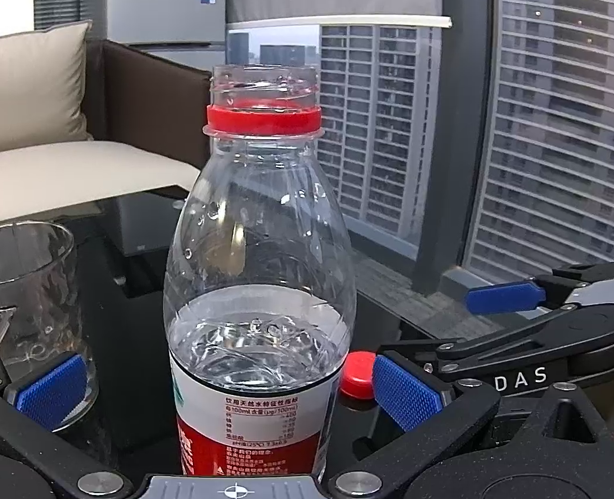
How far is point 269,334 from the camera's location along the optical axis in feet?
0.400

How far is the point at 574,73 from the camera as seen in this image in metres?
0.898

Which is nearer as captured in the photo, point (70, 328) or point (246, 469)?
point (246, 469)

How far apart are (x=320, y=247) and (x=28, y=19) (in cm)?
157.1

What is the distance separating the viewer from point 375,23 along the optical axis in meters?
1.108

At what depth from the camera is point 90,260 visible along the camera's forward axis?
39.3 cm

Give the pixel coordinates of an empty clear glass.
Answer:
(12, 298)

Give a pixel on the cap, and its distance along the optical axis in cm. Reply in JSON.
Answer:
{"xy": [357, 373], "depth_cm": 25.7}

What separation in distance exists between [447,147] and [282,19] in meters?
0.726

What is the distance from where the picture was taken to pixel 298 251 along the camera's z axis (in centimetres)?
12.2

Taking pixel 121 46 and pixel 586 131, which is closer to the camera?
pixel 586 131

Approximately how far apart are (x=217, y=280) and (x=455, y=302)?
1231mm

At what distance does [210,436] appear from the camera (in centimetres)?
13.2

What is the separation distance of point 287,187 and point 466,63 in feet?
3.561

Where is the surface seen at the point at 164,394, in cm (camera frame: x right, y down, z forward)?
(-8.2, 8.6, 24.2)

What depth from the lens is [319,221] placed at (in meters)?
0.125

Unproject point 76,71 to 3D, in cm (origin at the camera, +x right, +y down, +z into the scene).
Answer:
(-63.5, -51.5, 106.3)

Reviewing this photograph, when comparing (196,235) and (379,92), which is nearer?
(196,235)

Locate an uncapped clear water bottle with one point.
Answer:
[260,287]

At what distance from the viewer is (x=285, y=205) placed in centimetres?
12.0
